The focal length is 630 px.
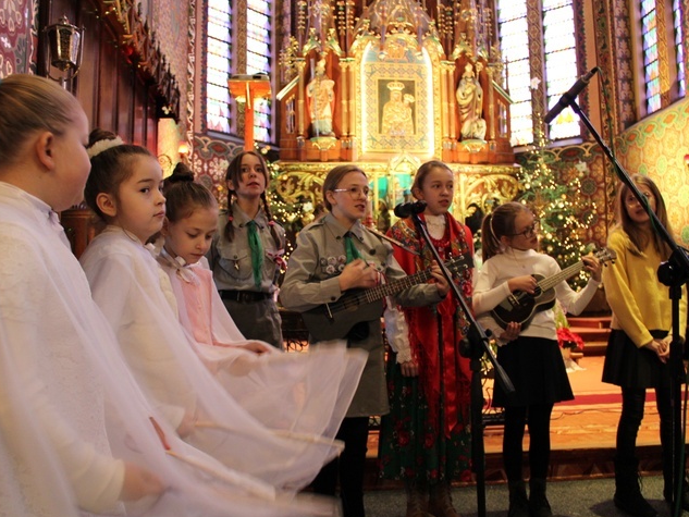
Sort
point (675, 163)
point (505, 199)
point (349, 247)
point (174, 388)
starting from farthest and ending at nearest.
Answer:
point (505, 199), point (675, 163), point (349, 247), point (174, 388)

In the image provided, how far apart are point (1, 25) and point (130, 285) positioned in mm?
1508

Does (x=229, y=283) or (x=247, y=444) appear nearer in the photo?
(x=247, y=444)

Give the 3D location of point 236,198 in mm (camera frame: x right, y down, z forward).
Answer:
(-489, -272, 2849)

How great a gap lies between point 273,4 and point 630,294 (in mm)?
10749

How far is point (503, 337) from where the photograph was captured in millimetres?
2747

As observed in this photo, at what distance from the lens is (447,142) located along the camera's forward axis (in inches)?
438

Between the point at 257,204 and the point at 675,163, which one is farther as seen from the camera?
the point at 675,163

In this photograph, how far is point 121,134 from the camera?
4.81m

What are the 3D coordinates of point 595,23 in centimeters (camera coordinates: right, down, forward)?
(444, -415, 1109)

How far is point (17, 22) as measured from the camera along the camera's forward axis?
2480 mm

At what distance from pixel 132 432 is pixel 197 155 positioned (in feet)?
32.0

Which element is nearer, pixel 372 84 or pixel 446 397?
pixel 446 397

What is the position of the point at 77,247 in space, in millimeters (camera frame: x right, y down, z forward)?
(-1076, -44, 2531)

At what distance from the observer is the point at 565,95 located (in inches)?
93.4

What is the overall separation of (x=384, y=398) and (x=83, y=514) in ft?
5.37

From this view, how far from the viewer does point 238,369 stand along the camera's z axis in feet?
5.62

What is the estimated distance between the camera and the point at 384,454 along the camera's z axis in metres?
2.69

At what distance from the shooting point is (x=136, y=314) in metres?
1.39

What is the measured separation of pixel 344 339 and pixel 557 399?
0.98m

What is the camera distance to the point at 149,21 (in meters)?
6.26

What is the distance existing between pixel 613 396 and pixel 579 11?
8602mm

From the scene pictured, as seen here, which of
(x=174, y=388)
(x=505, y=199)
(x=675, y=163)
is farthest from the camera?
(x=505, y=199)
